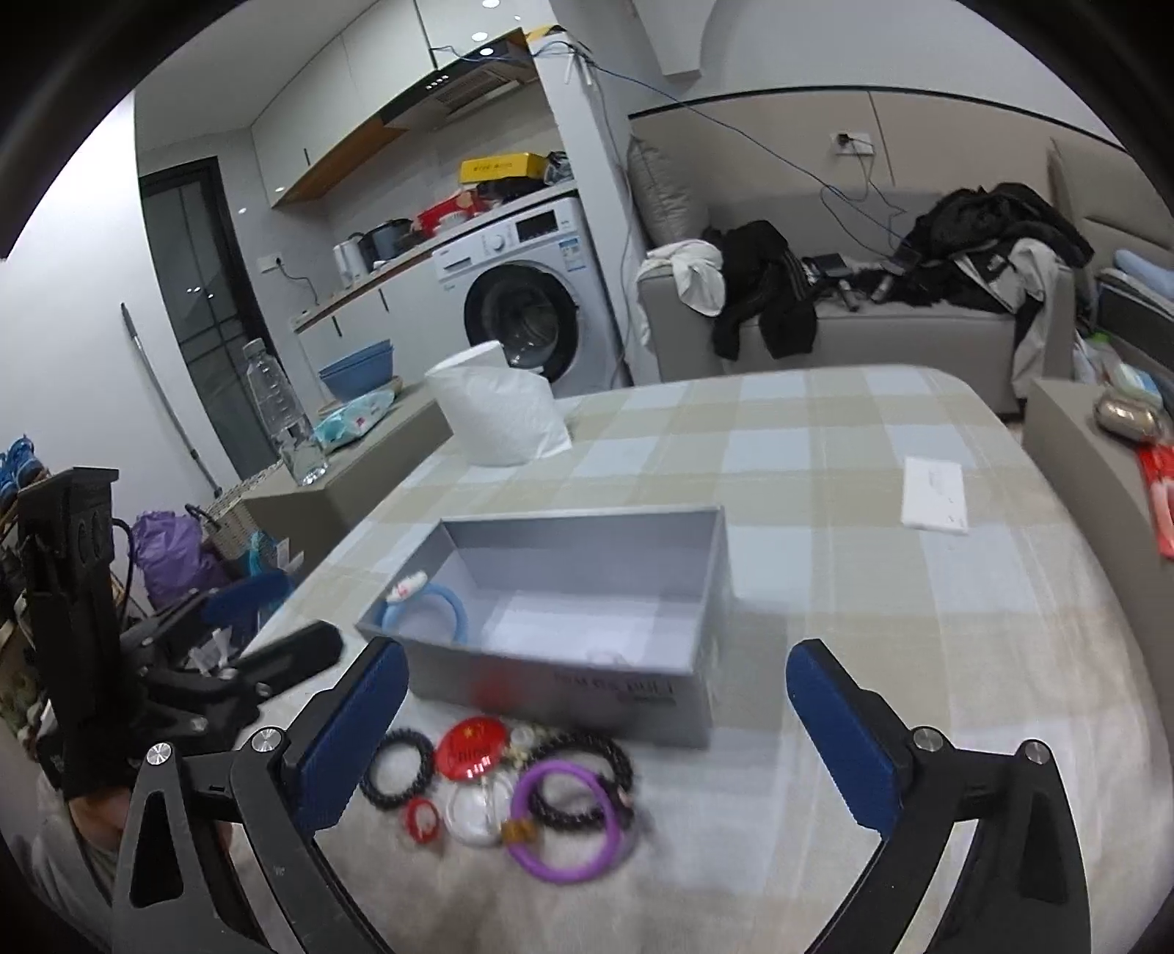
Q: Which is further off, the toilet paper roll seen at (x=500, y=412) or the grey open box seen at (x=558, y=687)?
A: toilet paper roll
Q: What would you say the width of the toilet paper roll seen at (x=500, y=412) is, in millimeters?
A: 124
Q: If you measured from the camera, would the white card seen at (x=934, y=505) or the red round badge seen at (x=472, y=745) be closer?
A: red round badge
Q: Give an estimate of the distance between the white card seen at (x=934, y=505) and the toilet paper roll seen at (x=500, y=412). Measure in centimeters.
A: 41.2
